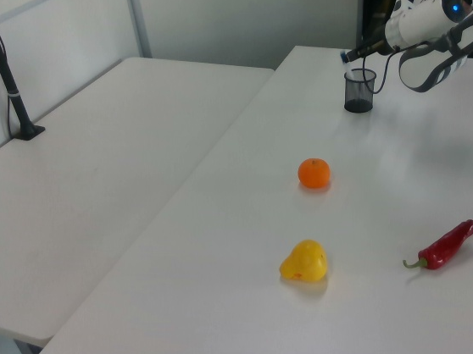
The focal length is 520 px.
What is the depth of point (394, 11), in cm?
127.4
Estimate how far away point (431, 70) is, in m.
1.126
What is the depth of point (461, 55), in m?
1.070
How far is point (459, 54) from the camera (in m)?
1.071
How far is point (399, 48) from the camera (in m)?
1.267
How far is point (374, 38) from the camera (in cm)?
130.9
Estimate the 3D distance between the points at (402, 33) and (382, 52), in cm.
9.8
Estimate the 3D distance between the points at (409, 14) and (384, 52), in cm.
12.9
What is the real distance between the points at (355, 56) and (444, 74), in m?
0.259
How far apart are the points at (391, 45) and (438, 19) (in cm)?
15.1
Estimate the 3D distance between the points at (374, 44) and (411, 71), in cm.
19.8
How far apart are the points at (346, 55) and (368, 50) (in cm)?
8.7
